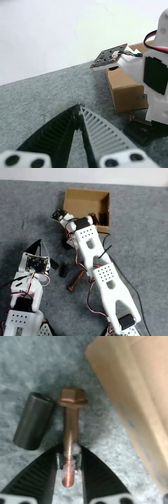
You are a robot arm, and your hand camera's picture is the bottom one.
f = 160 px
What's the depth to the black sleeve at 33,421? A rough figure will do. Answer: 4 inches.
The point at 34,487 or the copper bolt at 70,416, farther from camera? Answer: The copper bolt at 70,416.
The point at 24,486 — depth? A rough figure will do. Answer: 3 inches.
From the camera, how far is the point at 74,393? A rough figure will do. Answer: 4 inches.
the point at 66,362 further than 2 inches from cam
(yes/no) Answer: Yes.
